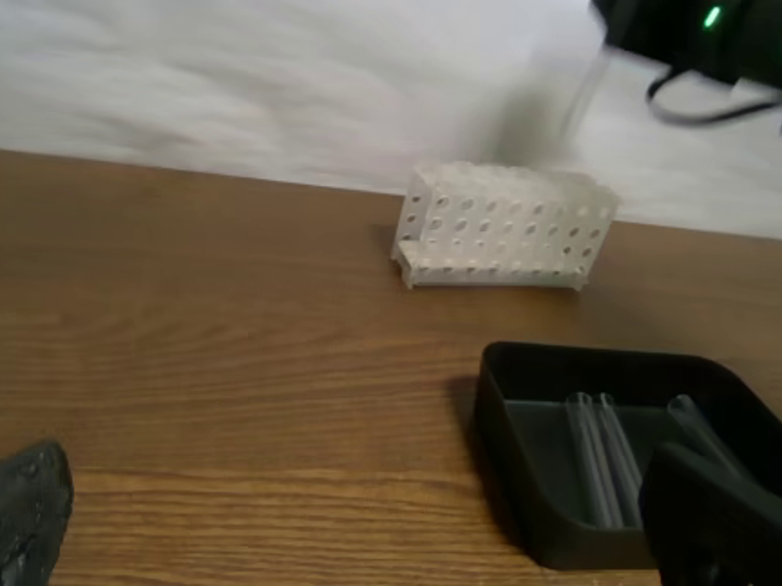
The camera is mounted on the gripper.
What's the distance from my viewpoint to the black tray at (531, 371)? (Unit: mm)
Estimated at 380 millimetres.

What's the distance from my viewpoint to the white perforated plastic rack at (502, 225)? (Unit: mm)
Estimated at 492 millimetres.

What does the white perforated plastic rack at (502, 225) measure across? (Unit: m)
That'd be about 0.102 metres.

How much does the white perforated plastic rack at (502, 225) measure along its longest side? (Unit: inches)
I make the white perforated plastic rack at (502, 225) about 7.1 inches.

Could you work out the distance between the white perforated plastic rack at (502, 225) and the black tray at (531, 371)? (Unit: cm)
Estimated: 15.2 centimetres.

